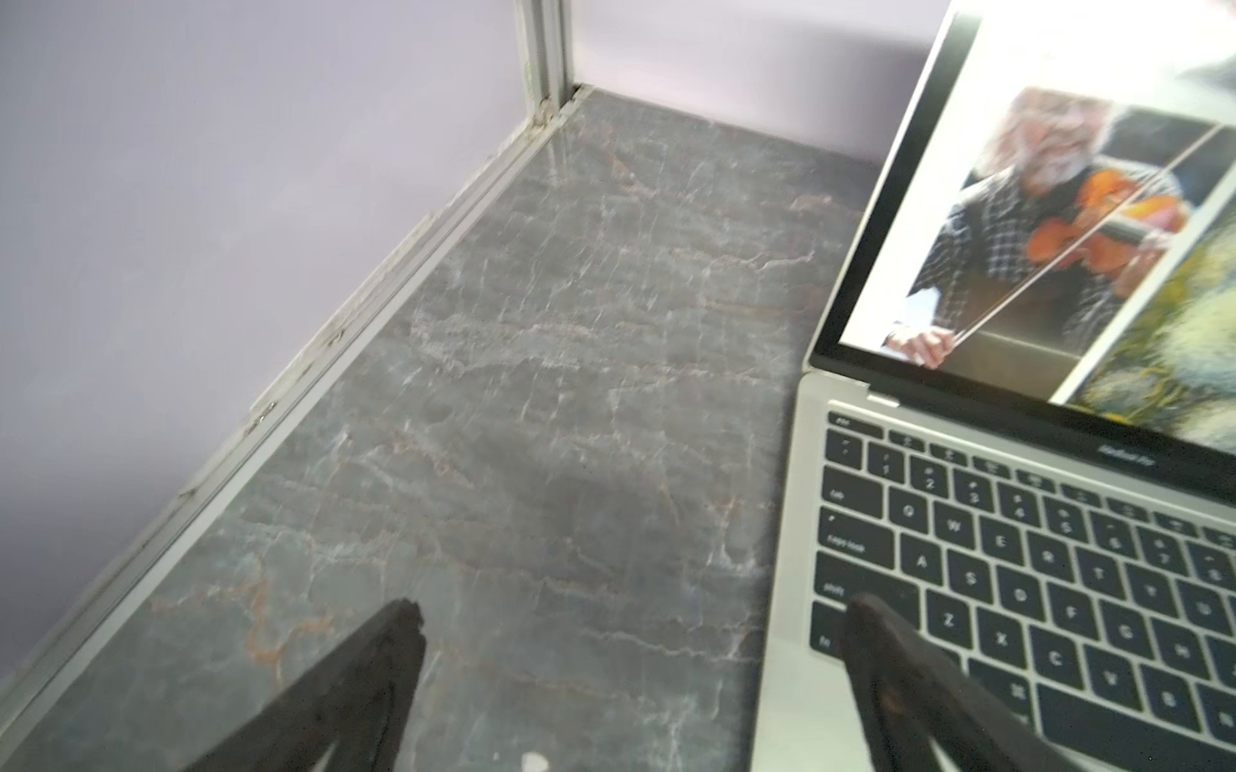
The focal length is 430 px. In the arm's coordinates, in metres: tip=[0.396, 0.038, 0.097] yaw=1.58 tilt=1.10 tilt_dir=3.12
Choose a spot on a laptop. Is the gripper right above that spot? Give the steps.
Laptop: at (1011, 475)
Going straight down, the gripper lands at: (611, 664)
Error right in the image ≈ 0.185 m
Error up in the image ≈ 0.069 m
Image right, in the arm's axes = (cos(yaw), sin(yaw)) = (cos(1.58), sin(1.58)) = (-0.009, 1.000)
Image up, in the arm's axes = (-sin(yaw), cos(yaw)) = (-1.000, -0.009)
Move = error right * image right + error up * image up = 0.185 * (-0.009, 1.000) + 0.069 * (-1.000, -0.009) = (-0.071, 0.184) m
Goal = tip + move = (0.396, 0.038) + (-0.071, 0.184) = (0.325, 0.222) m
Length of the move = sqrt((-0.071)^2 + 0.184^2) = 0.197 m
Lined up (within 0.02 m)? 0.197 >= 0.02, so no
